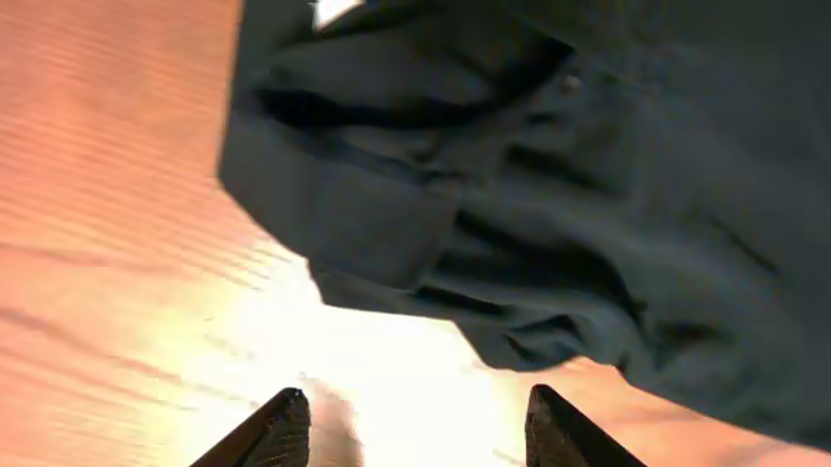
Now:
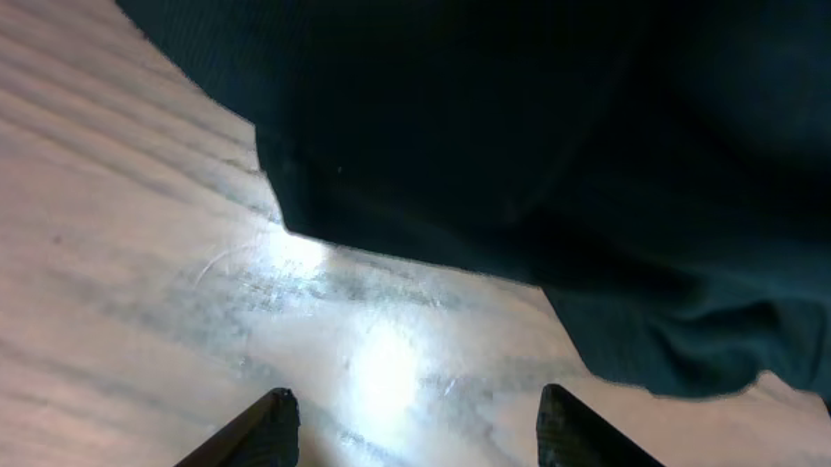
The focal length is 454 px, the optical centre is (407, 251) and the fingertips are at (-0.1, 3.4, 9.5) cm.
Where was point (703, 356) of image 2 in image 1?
[528, 347]
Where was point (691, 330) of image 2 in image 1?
[520, 334]
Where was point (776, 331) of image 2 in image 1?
[571, 330]
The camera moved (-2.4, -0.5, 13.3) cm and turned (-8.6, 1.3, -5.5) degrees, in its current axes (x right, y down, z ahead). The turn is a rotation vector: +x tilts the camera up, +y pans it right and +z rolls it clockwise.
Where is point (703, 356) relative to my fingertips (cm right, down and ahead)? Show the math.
In image 1: (528, 347)
Lens distortion: small
With the camera's turn undone = (528, 347) rotated by (8.6, -1.3, 5.5) degrees = (508, 288)
Disparity in x = 508 - 703 = -195 px
Pixels from centre = 508 - 407 = 101 px
Depth = (focal length * move right - pixels from centre * move ahead) / disparity = (454 * (-2.4) - 101 * 13.3) / (-195) = (-1089.6 - 1343.3) / (-195) = -2432.9 / (-195) = 12.5 cm
Right of the camera ≈ 8.3 cm
Down from the camera ≈ 2.9 cm
From the fingertips = (right, down, depth) - fingertips = (8.3, 2.9, 12.5) - (-0.1, 3.4, 9.5) = (8.4, -0.5, 3.0) cm
Is that point where the fingertips would close? no
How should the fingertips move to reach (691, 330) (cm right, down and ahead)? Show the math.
In image 1: (520, 334)
Lens distortion: small
With the camera's turn undone = (520, 334) rotated by (8.6, -1.3, 5.5) degrees = (502, 274)
Disparity in x = 502 - 691 = -189 px
Pixels from centre = 502 - 407 = 95 px
Depth = (focal length * move right - pixels from centre * move ahead) / disparity = (454 * (-2.4) - 95 * 13.3) / (-189) = (-1089.6 - 1263.5) / (-189) = -2353.1 / (-189) = 12.5 cm
Right of the camera = (x - centre x) * depth / focal length = (691 - 407) * 12.5 / 454 = 7.8 cm
Down from the camera = (y - centre y) * depth / focal length = (330 - 251) * 12.5 / 454 = 2.2 cm
From the fingertips = (right, down, depth) - fingertips = (7.8, 2.2, 12.5) - (-0.1, 3.4, 9.5) = (7.9, -1.2, 3.0) cm
Is that point where the fingertips would close? no
